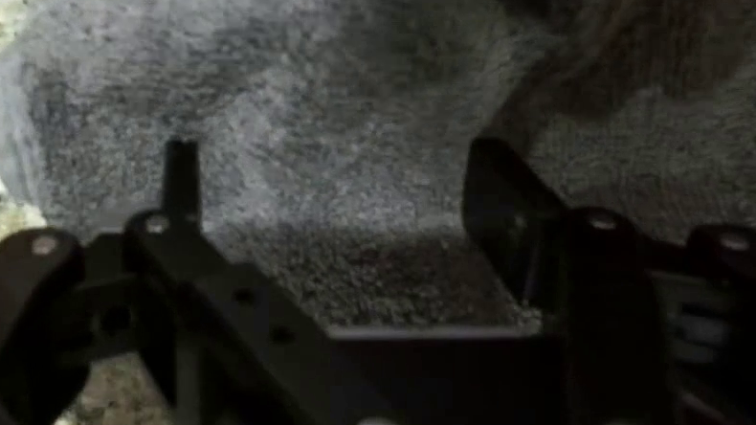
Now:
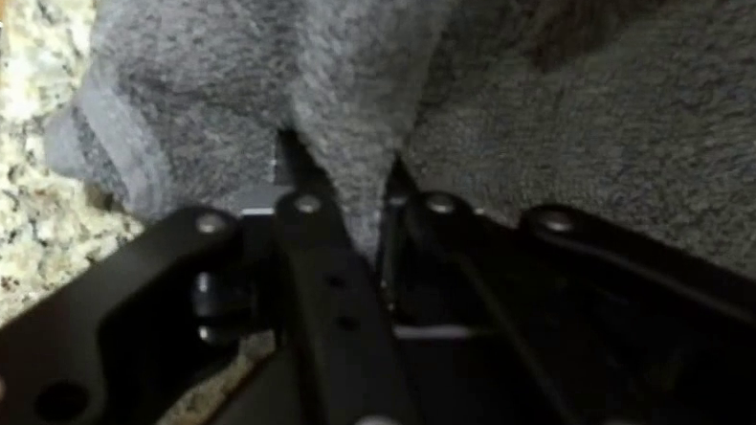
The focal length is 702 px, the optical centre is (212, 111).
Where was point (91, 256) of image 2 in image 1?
[46, 214]
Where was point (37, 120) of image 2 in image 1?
out of view
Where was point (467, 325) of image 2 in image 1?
on the gripper
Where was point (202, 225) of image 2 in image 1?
on the gripper
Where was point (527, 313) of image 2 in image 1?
on the gripper
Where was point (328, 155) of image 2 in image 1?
moved
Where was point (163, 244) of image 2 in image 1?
on the gripper
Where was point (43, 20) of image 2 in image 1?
out of view
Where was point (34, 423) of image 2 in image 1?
on the gripper
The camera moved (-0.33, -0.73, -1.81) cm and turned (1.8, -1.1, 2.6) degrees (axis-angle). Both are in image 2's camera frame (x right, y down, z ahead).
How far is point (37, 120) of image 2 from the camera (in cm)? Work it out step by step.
In image 1: out of view, so can't triangulate
Estimated depth ≈ 19.7 cm
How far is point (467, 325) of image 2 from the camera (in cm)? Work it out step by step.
In image 1: it moves with the camera, so can't triangulate
Estimated depth ≈ 10.2 cm
